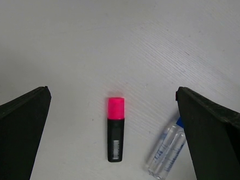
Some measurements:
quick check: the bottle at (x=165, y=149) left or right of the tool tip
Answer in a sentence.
To grasp the bottle at (x=165, y=149), the jaws have to slide right.
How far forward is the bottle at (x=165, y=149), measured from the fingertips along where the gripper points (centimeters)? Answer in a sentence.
Depth-wise, along the approach, the bottle at (x=165, y=149) lies in front of the fingers by 3.5 centimeters.
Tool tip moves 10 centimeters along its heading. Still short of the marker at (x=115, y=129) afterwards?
Nope.
